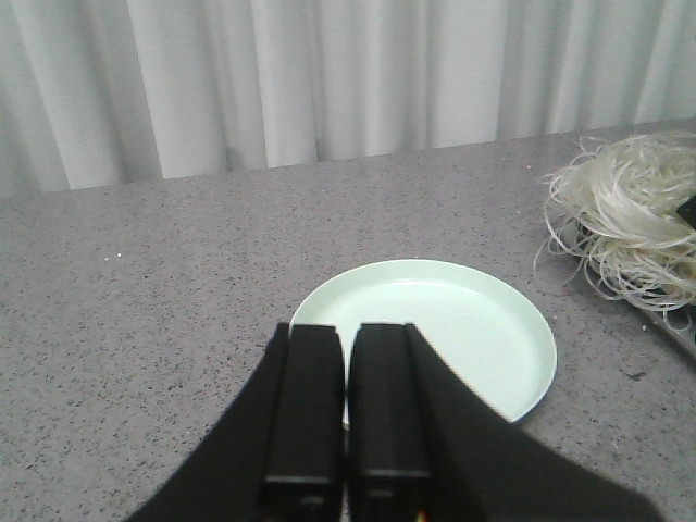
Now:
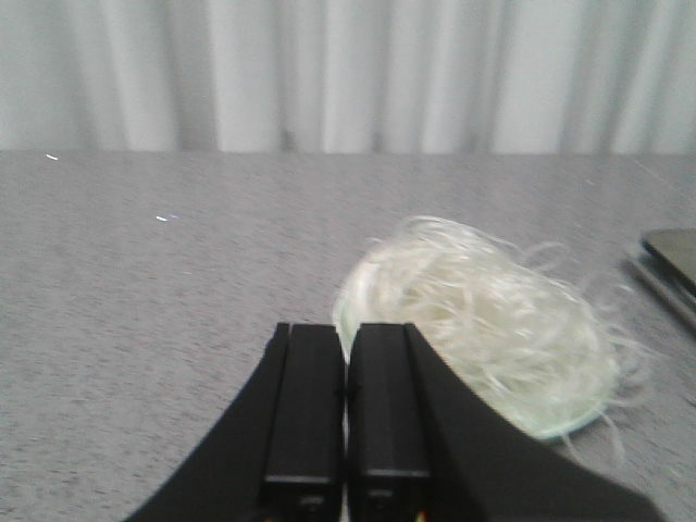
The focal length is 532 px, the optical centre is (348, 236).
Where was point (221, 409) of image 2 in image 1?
[181, 453]
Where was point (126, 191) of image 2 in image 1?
[68, 234]
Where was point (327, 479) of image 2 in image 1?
on the gripper
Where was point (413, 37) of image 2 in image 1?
[341, 43]
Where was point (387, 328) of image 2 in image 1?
on the gripper
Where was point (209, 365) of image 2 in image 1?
[166, 409]
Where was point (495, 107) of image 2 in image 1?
[430, 102]
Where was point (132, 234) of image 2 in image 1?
[77, 279]
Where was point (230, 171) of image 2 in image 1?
[173, 198]
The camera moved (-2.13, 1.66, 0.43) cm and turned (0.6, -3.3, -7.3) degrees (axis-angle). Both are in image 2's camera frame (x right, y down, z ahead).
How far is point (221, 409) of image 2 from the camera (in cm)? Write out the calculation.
Same point in image 1: (181, 453)
Lens distortion: small
Without the rotation = (181, 453) rotated by (-0.6, 3.3, 7.3) degrees = (187, 435)
Parallax in x = 187 - 221 = -34 px
Pixels from centre = 187 - 348 = -161 px
Depth = (focal length · move right - pixels from centre · move ahead) / parallax = (532 · (-2.13) - (-161) · 0.43) / (-34) = (-1133.16 - (-69.23)) / (-34) = -1063.93 / (-34) = 31.3 cm
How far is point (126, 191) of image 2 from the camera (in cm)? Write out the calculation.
Same point in image 1: (68, 234)
Lens distortion: small
Without the rotation = (68, 234) rotated by (-0.6, 3.3, 7.3) degrees = (108, 207)
Parallax in x = 108 - 126 = -18 px
Pixels from centre = 108 - 348 = -240 px
Depth = (focal length · move right - pixels from centre · move ahead) / parallax = (532 · (-2.13) - (-240) · 0.43) / (-18) = (-1133.16 - (-103.2)) / (-18) = -1029.96 / (-18) = 57.2 cm
